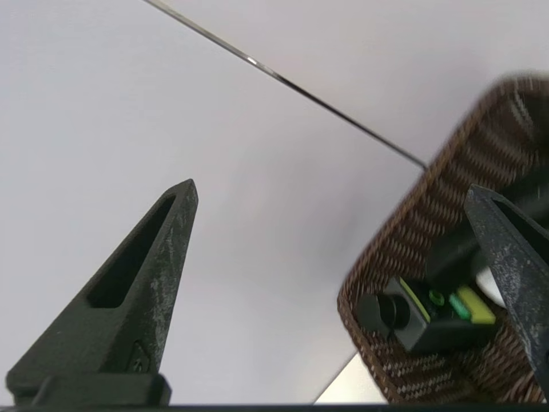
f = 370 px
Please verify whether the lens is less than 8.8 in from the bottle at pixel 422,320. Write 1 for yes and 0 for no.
0
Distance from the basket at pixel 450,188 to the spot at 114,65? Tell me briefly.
Best guess: 12.5 in.
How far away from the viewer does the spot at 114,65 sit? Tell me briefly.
Roughly 10.4 in from the viewpoint.
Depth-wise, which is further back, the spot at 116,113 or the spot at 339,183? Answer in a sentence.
I think the spot at 339,183.
